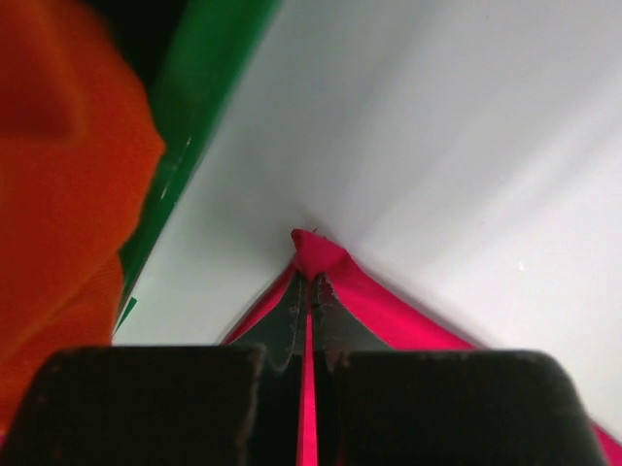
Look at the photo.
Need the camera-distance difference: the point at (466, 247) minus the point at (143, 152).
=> 0.059 m
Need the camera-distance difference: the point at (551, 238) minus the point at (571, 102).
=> 0.021 m
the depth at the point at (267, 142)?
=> 0.117 m
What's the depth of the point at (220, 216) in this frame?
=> 0.129 m
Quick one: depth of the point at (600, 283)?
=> 0.138 m
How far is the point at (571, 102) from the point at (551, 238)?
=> 0.046 m
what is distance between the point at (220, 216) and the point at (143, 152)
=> 0.057 m
